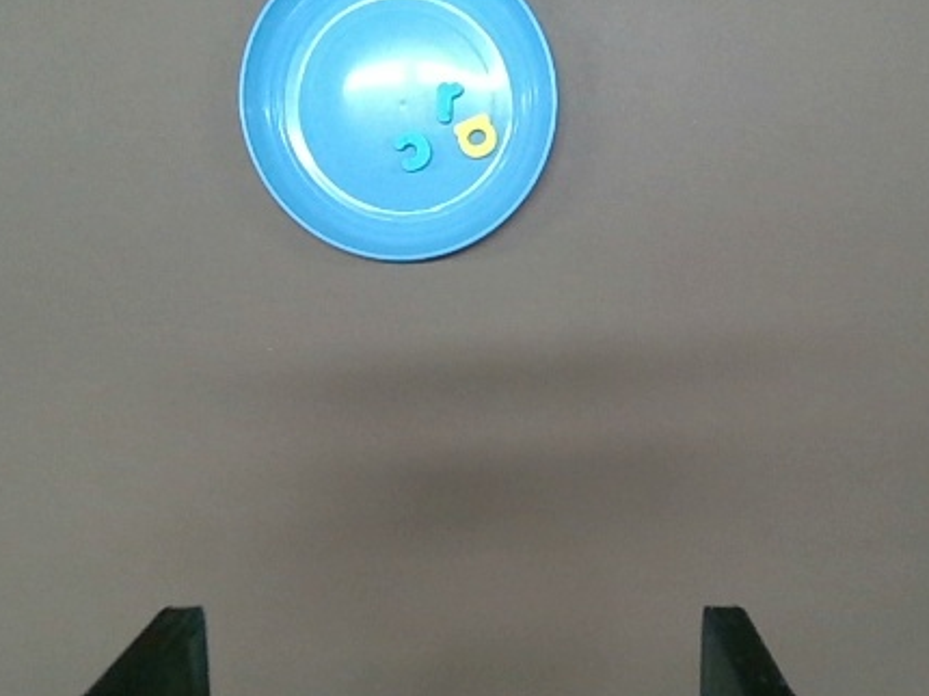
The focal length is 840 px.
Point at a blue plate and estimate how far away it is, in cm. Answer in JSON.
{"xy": [400, 76], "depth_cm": 53.1}
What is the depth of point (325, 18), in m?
0.520
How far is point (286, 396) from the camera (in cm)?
57.1
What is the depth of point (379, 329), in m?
0.564
